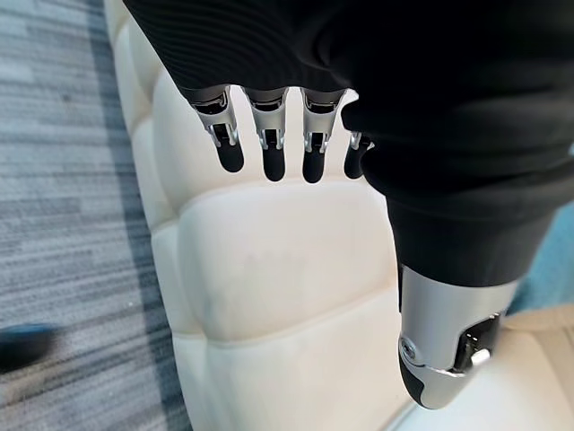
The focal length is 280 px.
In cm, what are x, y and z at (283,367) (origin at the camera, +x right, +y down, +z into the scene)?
(-1.1, 14.6, 30.1)

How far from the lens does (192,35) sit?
0.072m

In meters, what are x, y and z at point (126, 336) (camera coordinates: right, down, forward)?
(-0.330, 0.206, 0.555)

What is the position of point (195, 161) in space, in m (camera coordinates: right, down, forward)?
(-0.112, -0.080, 0.318)

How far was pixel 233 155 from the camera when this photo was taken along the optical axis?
0.578 feet

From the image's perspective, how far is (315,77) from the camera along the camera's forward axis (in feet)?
0.288

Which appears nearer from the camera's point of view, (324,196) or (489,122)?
(489,122)

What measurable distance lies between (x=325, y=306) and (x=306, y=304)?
2.6 centimetres

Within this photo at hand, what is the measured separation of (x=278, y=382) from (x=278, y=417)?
3.5 centimetres

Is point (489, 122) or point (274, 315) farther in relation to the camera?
point (274, 315)

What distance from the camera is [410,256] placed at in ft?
0.214

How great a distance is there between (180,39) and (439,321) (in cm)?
9.6

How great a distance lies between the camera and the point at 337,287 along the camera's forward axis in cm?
34.3

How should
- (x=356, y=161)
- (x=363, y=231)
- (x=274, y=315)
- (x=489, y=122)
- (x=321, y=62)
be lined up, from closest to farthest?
1. (x=489, y=122)
2. (x=321, y=62)
3. (x=356, y=161)
4. (x=274, y=315)
5. (x=363, y=231)

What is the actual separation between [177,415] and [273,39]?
2.309 ft

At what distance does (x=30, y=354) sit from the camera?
1.524 feet

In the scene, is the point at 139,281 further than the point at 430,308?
Yes

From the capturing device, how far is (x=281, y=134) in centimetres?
16.8

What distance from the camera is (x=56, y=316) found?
495 mm

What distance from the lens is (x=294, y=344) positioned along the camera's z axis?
306 millimetres

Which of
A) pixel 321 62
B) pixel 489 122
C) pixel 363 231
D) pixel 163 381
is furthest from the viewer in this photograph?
pixel 163 381

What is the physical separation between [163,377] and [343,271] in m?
0.472

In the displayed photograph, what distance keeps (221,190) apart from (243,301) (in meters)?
0.124
